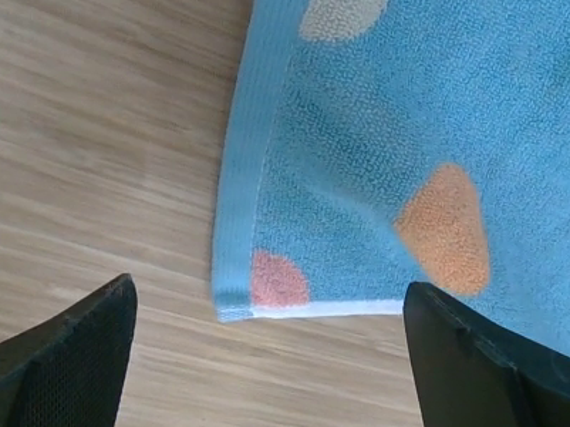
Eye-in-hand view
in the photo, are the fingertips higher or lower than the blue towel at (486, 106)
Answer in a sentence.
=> The fingertips are lower in the photo.
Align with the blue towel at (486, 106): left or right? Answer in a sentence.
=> To reach the blue towel at (486, 106), the hand has to go right.
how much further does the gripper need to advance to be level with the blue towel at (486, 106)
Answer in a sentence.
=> Along the gripper's pointing direction, the blue towel at (486, 106) lies ahead of the fingertips by 6.5cm.
